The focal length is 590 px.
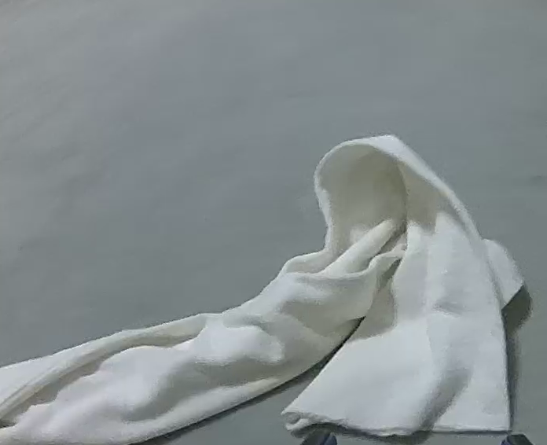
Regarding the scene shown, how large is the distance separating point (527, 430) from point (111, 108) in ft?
1.23

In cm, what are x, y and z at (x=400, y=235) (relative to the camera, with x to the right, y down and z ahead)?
(4.7, 0.5, 21.2)

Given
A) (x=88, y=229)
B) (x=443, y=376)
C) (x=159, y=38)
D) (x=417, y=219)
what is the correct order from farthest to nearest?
(x=159, y=38) → (x=88, y=229) → (x=417, y=219) → (x=443, y=376)

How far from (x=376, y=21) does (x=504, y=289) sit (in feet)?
1.03

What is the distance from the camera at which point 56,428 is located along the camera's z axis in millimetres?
198

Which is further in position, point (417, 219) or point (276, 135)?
point (276, 135)

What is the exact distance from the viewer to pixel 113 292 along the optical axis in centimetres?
26.6

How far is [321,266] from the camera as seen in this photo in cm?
21.6

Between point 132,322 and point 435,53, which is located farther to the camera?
point 435,53

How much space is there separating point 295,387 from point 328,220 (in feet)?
0.21

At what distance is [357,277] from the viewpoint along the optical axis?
0.20 m

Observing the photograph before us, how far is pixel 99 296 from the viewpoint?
26.7 centimetres

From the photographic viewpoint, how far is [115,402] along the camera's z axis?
0.20 m

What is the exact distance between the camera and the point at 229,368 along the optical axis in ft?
0.66

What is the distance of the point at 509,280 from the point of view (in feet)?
0.66

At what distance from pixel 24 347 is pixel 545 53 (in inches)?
14.20

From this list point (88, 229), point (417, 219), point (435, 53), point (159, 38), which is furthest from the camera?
point (159, 38)

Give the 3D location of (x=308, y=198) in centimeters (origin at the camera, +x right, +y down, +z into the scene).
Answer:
(1.7, -1.2, 28.3)

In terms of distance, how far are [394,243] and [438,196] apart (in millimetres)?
27

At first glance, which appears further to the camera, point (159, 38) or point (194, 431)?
point (159, 38)

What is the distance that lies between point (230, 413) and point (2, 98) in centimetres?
47.7

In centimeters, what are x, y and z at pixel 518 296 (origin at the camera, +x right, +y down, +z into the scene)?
(9.2, 2.7, 20.6)

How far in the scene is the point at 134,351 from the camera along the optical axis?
214 millimetres
